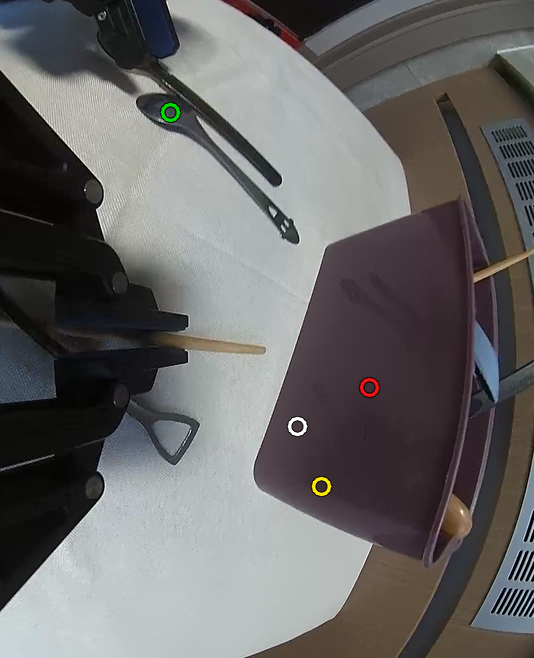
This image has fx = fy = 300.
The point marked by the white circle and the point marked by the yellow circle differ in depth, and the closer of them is the point marked by the yellow circle.
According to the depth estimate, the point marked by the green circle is 0.129 m from the camera.
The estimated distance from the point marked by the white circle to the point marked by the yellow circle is 0.035 m.
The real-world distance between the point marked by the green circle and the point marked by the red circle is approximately 0.177 m.
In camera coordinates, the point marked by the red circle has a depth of 0.123 m.
